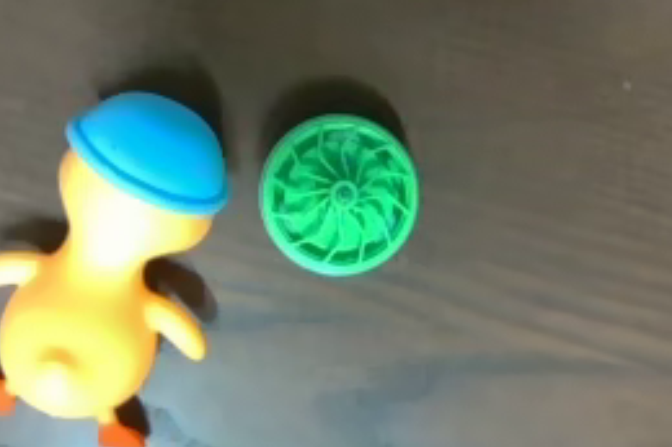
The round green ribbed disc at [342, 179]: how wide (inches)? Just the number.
2.0
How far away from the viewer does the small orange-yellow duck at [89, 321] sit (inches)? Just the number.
10.0
